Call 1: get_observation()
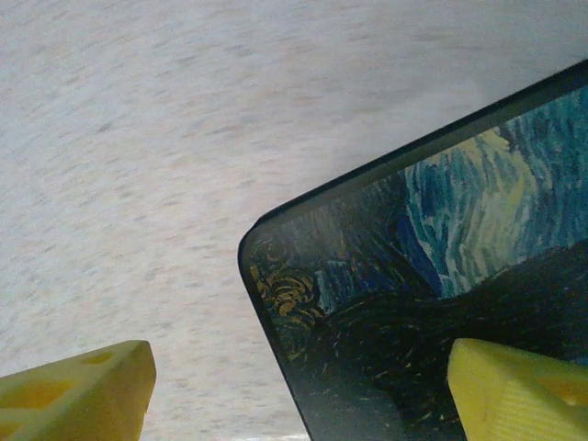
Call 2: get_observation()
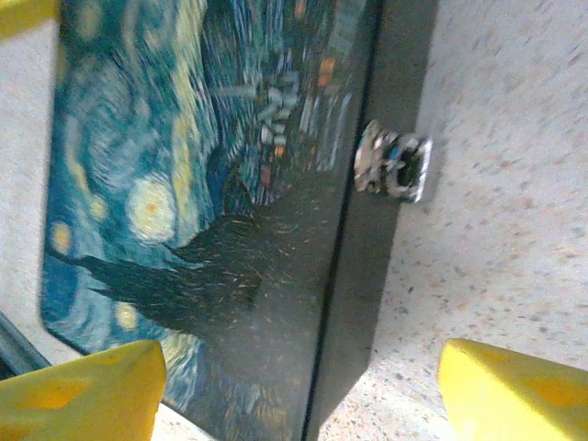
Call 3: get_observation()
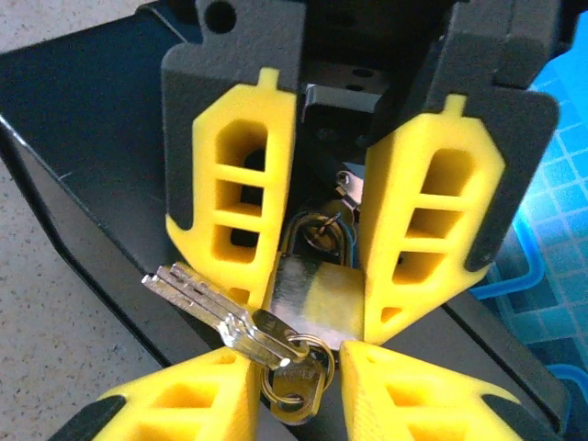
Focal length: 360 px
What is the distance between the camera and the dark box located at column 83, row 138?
~11.5 cm
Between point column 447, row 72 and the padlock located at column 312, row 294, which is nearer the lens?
point column 447, row 72
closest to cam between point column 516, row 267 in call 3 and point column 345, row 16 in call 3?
point column 345, row 16 in call 3
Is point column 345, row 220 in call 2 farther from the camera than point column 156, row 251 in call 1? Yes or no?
no
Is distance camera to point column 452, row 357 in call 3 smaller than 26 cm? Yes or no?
yes
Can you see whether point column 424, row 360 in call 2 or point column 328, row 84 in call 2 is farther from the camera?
point column 424, row 360 in call 2
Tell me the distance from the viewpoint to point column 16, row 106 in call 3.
~11.1 cm
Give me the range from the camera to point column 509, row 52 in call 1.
~15.7 cm
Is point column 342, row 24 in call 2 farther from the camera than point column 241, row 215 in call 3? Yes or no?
yes
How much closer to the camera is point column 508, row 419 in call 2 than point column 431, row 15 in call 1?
10.1 cm
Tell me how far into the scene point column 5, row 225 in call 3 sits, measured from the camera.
~23.7 cm
